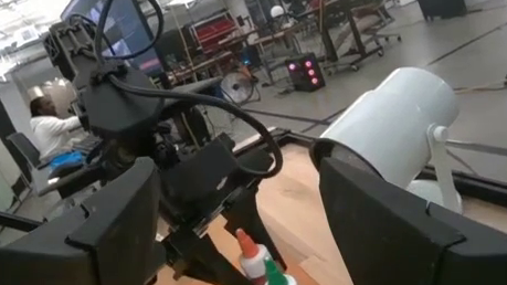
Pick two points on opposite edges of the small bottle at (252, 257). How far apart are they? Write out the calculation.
Physical size ≈ 2.6 cm
Edge pixels: (240, 260), (270, 255)
Size in the image = √((270 - 240)² + (260 - 255)²) = 30 px
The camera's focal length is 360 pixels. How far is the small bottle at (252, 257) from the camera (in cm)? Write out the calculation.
Depth = focal length · physical size / size in the image = 360 · 2.6 / 30 = 31.2 cm
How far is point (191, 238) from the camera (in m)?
0.29
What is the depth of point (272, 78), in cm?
516.5
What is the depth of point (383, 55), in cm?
469.3
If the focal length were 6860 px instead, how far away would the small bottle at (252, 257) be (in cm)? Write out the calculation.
Depth = focal length · physical size / size in the image = 6860 · 2.6 / 30 = 594.5 cm
